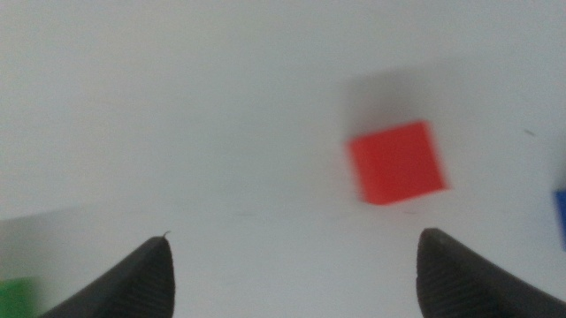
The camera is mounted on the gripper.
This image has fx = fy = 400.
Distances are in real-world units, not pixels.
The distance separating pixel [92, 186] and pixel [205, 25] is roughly 159 millimeters.
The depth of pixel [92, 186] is 321 millimeters.
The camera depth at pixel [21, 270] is 317 millimeters.
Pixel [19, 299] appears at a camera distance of 304 millimeters.
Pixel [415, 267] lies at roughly 322 millimeters from the camera.
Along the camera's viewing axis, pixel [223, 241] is 320 millimeters out.
